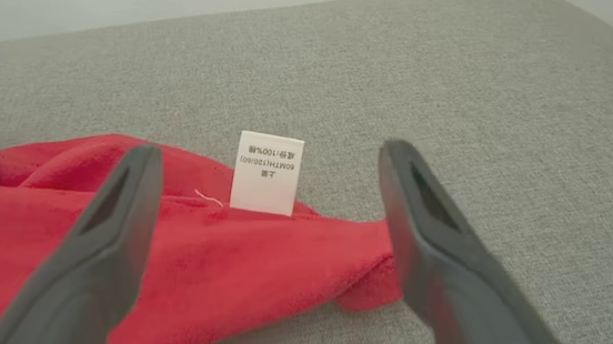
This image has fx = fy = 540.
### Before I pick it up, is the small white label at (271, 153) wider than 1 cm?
Yes

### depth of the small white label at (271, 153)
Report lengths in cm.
21.4 cm

